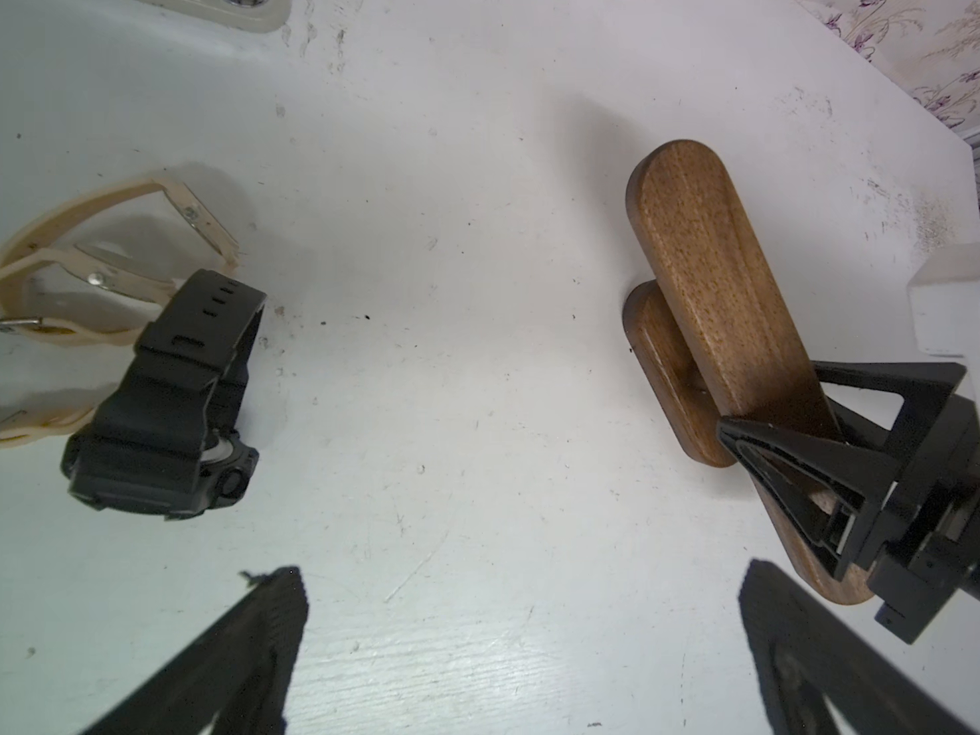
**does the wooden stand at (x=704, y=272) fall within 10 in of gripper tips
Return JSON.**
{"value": true}

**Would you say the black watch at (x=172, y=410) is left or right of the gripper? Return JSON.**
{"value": "left"}

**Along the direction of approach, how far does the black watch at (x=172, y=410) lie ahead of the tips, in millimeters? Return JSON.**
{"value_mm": 46}

